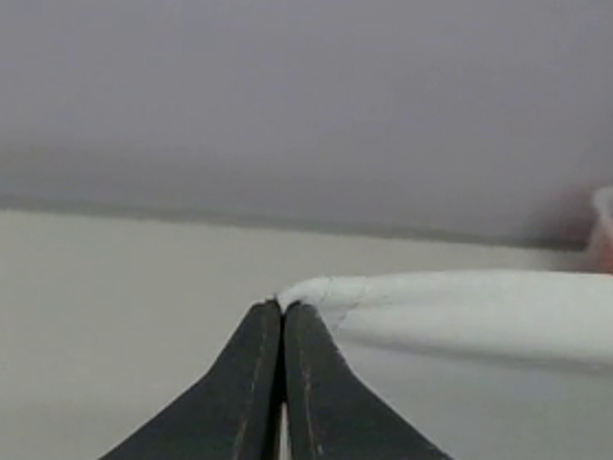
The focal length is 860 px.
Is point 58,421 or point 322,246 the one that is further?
point 322,246

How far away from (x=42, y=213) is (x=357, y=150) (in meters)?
0.329

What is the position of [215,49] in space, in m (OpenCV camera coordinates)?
(-0.083, -0.166, 0.786)

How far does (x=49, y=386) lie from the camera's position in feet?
2.323

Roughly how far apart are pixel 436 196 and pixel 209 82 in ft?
1.038

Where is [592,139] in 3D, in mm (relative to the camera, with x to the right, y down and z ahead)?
(323, -103, 975)

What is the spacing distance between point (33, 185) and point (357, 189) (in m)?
0.346

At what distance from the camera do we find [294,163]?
0.911 m

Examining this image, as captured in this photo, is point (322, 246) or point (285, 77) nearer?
point (285, 77)

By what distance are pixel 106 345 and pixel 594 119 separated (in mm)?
576

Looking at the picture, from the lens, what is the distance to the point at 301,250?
0.906 metres

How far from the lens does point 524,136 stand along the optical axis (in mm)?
948

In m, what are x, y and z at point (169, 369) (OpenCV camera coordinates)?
(-0.121, 0.122, 0.756)

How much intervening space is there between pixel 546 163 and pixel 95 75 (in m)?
0.514

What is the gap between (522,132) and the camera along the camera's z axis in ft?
3.090

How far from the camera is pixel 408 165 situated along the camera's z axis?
0.944m

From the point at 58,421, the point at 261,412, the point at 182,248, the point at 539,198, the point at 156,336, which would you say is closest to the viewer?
the point at 261,412

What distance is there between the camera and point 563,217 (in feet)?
3.506

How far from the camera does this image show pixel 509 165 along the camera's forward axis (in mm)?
977

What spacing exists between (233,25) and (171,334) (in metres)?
0.284

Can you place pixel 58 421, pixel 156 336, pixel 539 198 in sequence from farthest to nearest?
1. pixel 539 198
2. pixel 156 336
3. pixel 58 421

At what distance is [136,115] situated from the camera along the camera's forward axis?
0.824 metres
